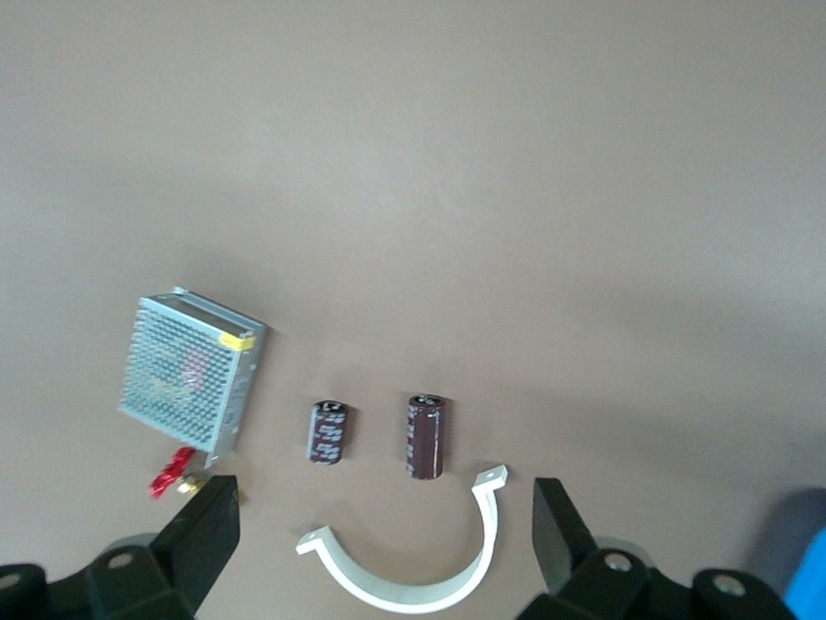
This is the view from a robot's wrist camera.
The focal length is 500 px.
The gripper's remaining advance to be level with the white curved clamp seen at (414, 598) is 246 mm.
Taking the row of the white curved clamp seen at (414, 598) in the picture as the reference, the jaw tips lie above it.
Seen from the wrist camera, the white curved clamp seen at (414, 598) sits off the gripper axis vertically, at 203 mm down.
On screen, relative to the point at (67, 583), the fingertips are higher.
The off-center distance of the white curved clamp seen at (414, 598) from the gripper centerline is 8 mm right.
